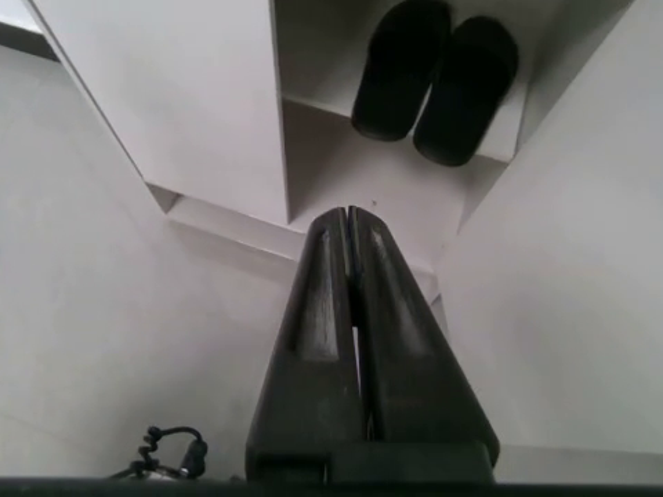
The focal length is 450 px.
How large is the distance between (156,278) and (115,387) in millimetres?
211

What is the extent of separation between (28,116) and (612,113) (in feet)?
3.733

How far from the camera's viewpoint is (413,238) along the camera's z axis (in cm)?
79.4

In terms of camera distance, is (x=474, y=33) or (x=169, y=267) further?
(x=169, y=267)

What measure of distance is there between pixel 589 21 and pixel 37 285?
980 mm

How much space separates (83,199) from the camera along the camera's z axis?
0.931 metres

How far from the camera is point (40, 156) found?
3.199 feet

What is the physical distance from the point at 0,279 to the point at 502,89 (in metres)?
0.954

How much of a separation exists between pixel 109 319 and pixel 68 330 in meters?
0.081

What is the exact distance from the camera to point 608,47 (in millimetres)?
436

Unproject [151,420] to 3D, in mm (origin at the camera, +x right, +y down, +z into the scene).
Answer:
(-321, 305, 783)

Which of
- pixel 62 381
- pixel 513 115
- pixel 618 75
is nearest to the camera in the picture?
pixel 618 75

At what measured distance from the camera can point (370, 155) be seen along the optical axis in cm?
83.9

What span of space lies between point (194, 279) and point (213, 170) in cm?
24.2

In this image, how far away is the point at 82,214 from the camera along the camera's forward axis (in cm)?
91.6

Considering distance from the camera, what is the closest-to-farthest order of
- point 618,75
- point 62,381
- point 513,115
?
point 618,75 → point 513,115 → point 62,381

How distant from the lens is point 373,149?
83.6 cm

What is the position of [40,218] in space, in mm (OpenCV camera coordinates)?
(-610, -62, 912)

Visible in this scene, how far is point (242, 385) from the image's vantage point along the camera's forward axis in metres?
0.795

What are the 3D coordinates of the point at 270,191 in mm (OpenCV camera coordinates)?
(-102, -94, 729)

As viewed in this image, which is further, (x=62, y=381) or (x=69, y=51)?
(x=62, y=381)

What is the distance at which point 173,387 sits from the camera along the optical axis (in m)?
0.796

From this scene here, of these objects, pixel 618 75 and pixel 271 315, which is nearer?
pixel 618 75
